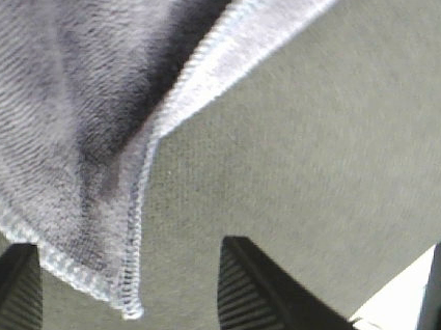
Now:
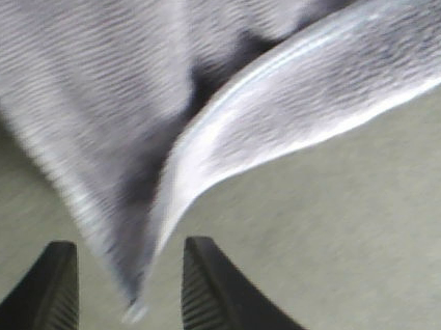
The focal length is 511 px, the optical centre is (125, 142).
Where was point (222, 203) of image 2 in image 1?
[168, 155]
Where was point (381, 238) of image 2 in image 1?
[336, 163]
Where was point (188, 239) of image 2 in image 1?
on the gripper
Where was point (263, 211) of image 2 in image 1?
[210, 155]
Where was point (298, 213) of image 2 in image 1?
[246, 152]
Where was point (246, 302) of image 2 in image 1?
on the gripper
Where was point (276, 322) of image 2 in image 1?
on the gripper
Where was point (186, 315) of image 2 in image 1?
on the gripper
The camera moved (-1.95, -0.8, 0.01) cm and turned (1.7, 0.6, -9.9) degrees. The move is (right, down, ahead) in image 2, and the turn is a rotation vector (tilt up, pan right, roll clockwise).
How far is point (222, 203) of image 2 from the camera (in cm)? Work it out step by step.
Same point in image 1: (168, 155)
Lens distortion: small
With the camera's turn undone = (168, 155) rotated by (-1.7, -0.6, 9.9) degrees = (159, 177)
Parallax in x = 159 - 222 = -63 px
Pixels from centre = 159 - 125 = 34 px
Depth = (focal length * move right - pixels from centre * move ahead) / parallax = (511 * (-1.95) - 34 * 0.01) / (-63) = (-996.45 - 0.34) / (-63) = -996.79 / (-63) = 15.8 cm
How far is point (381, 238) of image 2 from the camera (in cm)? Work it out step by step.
Same point in image 1: (336, 163)
Lens distortion: small
With the camera's turn undone = (336, 163) rotated by (-1.7, -0.6, 9.9) degrees = (322, 213)
Parallax in x = 322 - 381 = -59 px
Pixels from centre = 322 - 125 = 197 px
Depth = (focal length * move right - pixels from centre * move ahead) / parallax = (511 * (-1.95) - 197 * 0.01) / (-59) = (-996.45 - 1.97) / (-59) = -998.42 / (-59) = 16.9 cm
